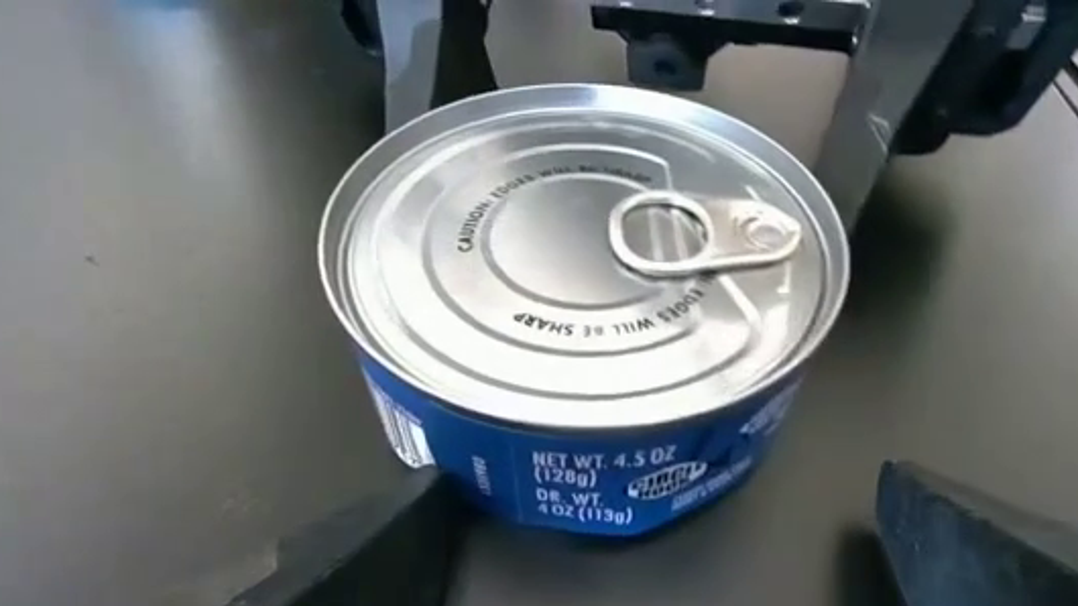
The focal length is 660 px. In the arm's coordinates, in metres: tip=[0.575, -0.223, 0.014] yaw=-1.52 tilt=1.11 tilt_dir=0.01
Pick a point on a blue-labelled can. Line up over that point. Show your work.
Blue-labelled can: pixel (588, 306)
Spot straight below the gripper: (670, 486)
Gap right in the image ≈ -0.015 m
Gap up in the image ≈ 0.011 m
Image right, in the arm's axes = (cos(yaw), sin(yaw)) = (cos(-1.52), sin(-1.52)) = (0.051, -0.999)
Image up, in the arm's axes = (-sin(yaw), cos(yaw)) = (0.999, 0.051)
Move = gap right · image right + gap up · image up = -0.015 · (0.051, -0.999) + 0.011 · (0.999, 0.051) = (0.010, 0.016) m
New position = tip + move = (0.575, -0.223) + (0.010, 0.016) = (0.585, -0.207) m
Length of the move = √(0.010² + 0.016²) = 0.019 m
Lined up before the move (within 0.02 m)? 0.019 < 0.02, so yes
